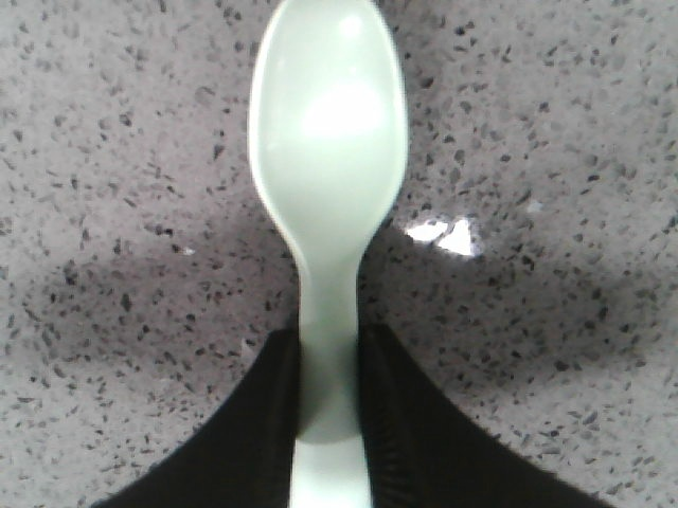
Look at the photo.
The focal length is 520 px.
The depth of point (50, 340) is 0.13 m.
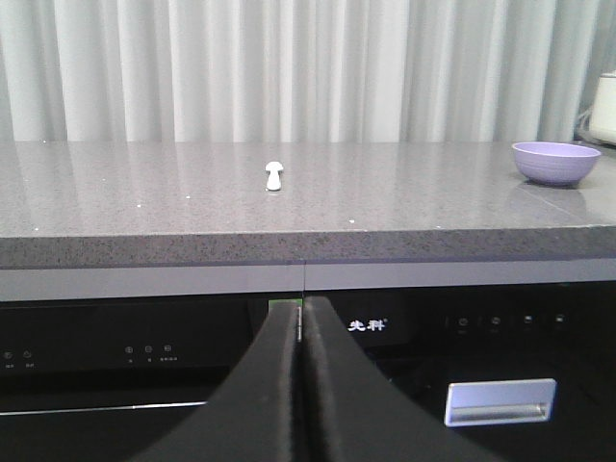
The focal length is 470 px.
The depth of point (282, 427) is 0.07 m.
